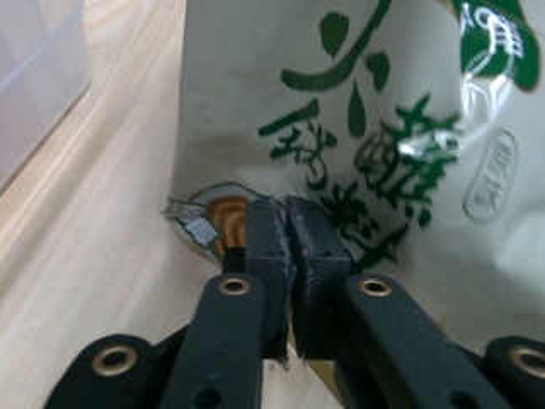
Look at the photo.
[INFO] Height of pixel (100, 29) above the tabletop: 0.0 cm
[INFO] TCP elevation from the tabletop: 6.4 cm
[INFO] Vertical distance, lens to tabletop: 16.2 cm
